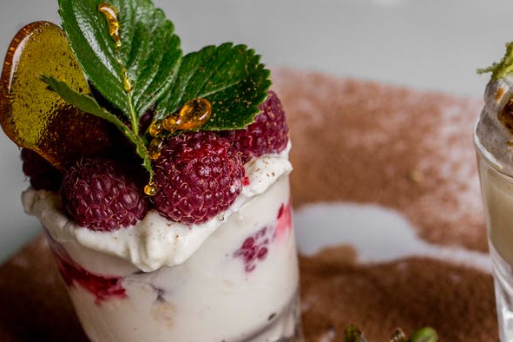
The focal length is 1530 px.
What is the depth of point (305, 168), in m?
0.436
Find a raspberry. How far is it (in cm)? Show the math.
Pixel: (196, 177)
Edge pixels: (161, 213), (228, 141)
Size in the image = √((228 − 161)² + (213 − 141)²) = 98 px
Actual size ≈ 1.9 cm
Distance = focal length × actual size / size in the image = 1530 × 1.9 / 98 = 29.7 cm
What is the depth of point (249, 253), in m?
0.314
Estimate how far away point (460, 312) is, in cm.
37.2
